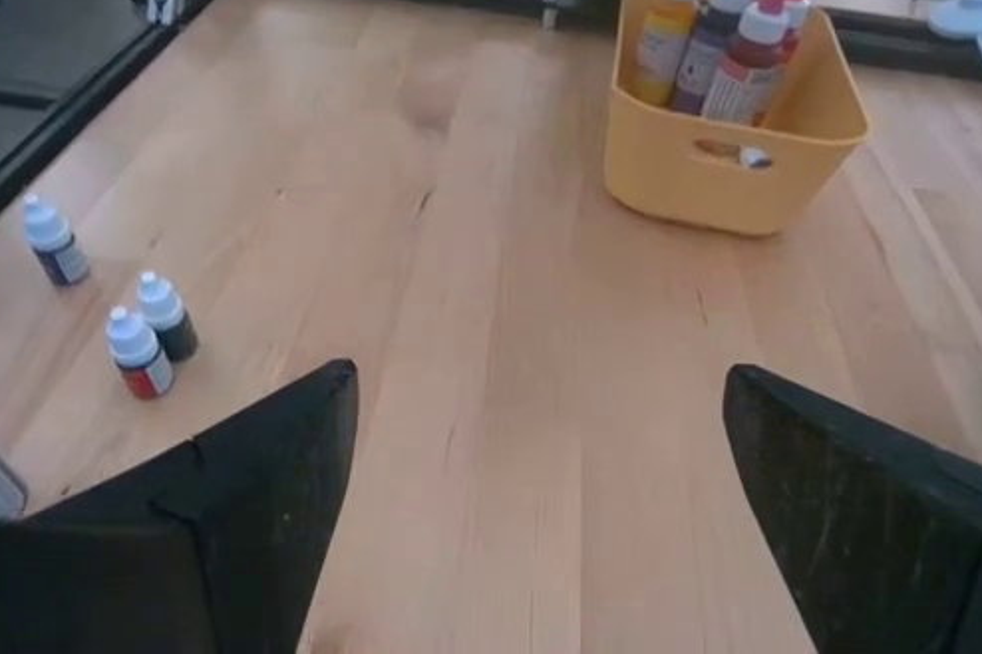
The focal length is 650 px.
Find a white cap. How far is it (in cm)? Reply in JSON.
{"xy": [156, 293], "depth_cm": 27.0}
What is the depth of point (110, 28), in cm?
49.7
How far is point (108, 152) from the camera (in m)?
0.40
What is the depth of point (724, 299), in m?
0.36
